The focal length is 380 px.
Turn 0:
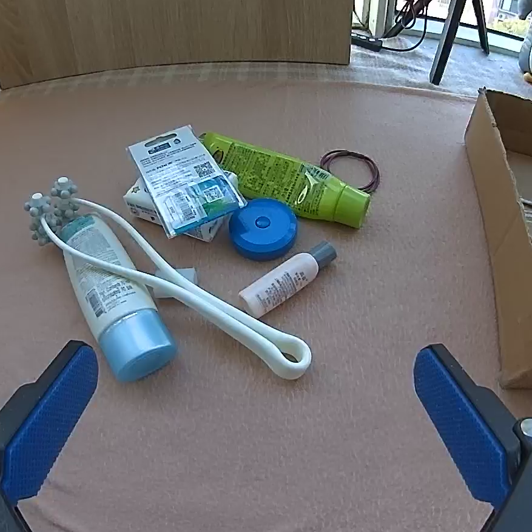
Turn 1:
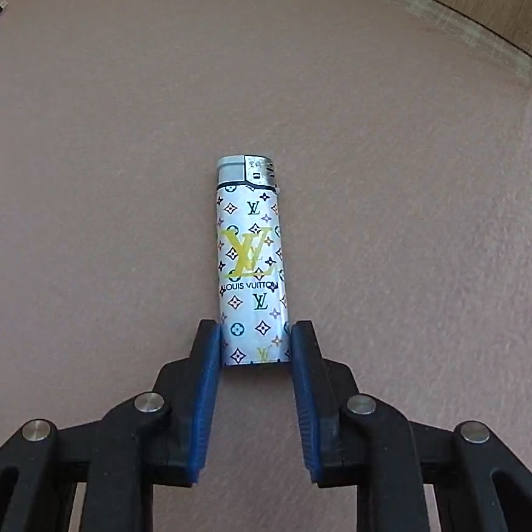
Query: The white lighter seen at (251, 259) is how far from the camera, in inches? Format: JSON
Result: {"result_in": 5.0}
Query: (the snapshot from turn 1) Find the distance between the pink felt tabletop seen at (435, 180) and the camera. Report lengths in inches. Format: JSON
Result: {"result_in": 6.2}
